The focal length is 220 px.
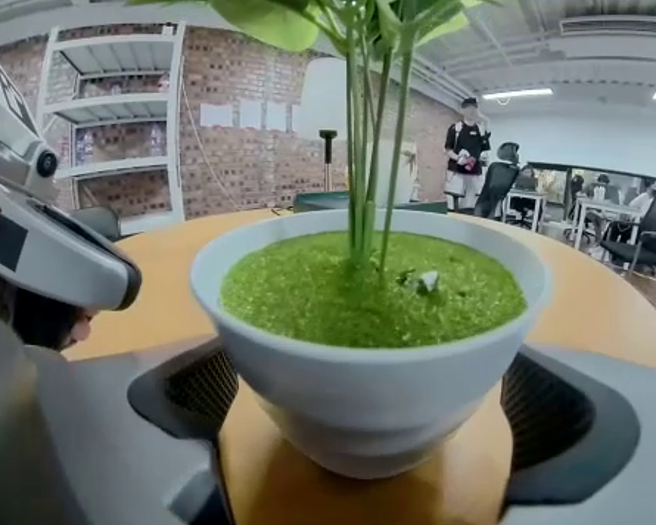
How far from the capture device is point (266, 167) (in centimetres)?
221.6

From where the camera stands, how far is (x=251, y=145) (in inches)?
81.04

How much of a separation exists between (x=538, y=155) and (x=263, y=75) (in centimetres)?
495.1

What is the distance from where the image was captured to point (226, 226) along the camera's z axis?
57.4 cm

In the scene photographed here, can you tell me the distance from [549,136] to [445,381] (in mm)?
5376

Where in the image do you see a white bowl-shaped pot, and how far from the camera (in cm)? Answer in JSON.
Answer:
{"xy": [370, 363], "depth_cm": 5.2}

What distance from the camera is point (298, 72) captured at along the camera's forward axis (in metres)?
1.967

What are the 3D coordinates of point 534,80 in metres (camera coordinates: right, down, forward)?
(3.720, -3.324, 2.224)

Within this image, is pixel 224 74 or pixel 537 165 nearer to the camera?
pixel 224 74

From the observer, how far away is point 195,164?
73.39 inches

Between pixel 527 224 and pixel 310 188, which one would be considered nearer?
pixel 310 188

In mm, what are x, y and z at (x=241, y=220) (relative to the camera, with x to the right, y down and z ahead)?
(-254, -117, 640)

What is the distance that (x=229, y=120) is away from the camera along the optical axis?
186.0 centimetres

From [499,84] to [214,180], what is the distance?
5.327 metres

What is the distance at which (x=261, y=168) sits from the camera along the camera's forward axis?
7.203ft

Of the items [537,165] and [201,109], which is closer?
[201,109]

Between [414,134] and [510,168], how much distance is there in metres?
2.060

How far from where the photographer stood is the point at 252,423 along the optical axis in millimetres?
113
